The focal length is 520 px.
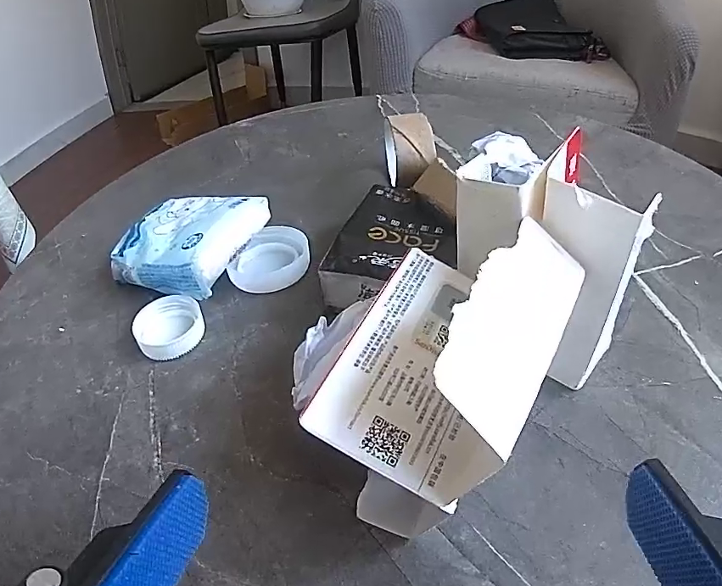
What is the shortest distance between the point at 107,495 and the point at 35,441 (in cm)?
4.9

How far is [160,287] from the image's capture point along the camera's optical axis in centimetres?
22.5

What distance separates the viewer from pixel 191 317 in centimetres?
21.6

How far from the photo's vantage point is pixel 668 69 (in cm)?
82.6

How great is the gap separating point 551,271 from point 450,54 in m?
1.108

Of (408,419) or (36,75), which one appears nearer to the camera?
(408,419)

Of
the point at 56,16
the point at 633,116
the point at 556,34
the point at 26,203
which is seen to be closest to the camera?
the point at 633,116

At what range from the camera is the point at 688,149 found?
1.420 metres

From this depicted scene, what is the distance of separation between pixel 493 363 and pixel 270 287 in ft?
0.460

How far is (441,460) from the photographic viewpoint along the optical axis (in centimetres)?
12.4

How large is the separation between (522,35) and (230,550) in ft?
4.007

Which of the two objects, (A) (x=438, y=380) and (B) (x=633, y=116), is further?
(B) (x=633, y=116)

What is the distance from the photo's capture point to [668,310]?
0.203 metres

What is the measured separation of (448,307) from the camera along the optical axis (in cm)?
15.2

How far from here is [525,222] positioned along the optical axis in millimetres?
145

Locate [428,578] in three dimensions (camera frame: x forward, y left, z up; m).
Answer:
(0.129, -0.017, -0.080)

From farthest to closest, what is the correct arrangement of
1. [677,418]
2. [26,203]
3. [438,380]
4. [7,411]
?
[26,203] → [7,411] → [677,418] → [438,380]

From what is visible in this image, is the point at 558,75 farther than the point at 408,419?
Yes

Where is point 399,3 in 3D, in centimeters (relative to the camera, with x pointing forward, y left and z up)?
(94.0, -6.4, 58.8)

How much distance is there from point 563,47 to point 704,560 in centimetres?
124.5

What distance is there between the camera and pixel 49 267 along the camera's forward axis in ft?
0.886

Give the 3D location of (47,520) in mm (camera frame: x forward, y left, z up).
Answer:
(148, 114, -78)

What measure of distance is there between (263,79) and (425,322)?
184.0 centimetres
